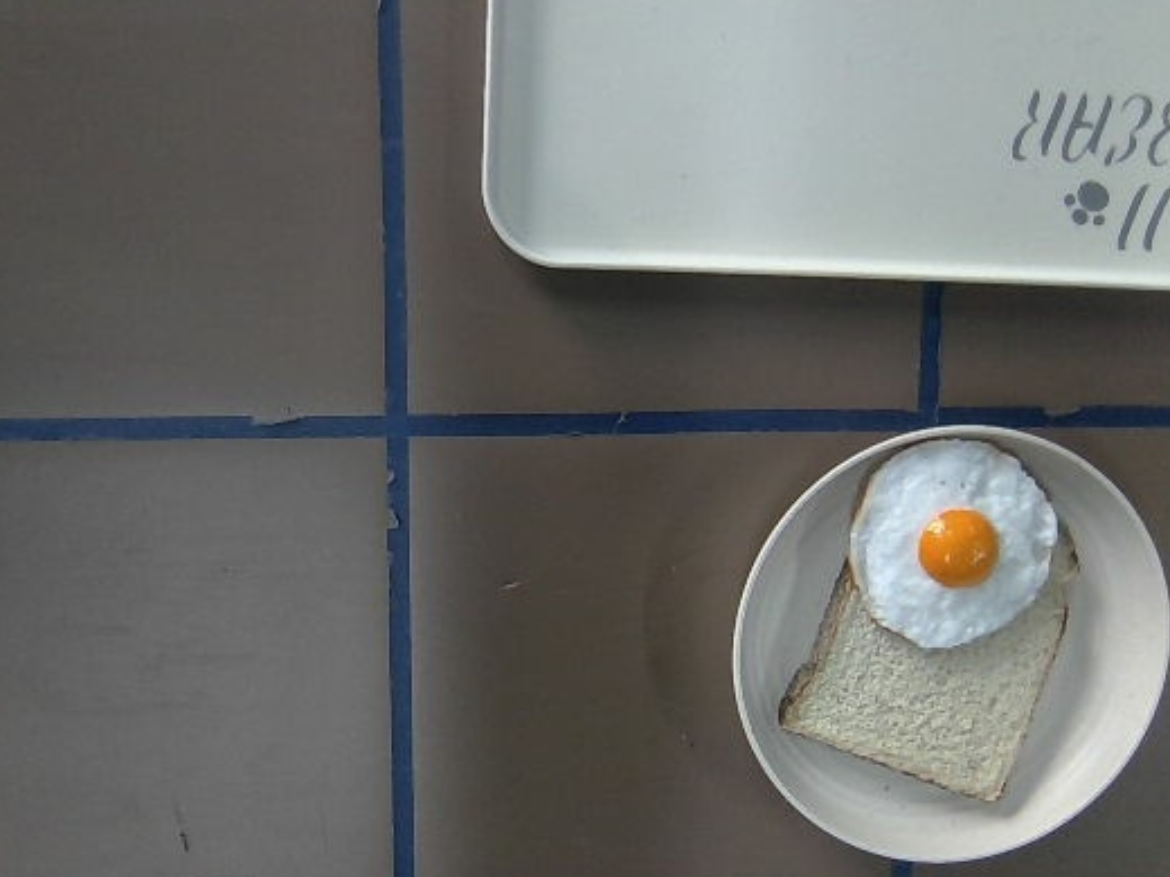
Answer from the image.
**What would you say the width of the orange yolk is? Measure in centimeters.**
3.3 cm

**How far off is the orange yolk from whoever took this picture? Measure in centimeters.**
44.3 cm

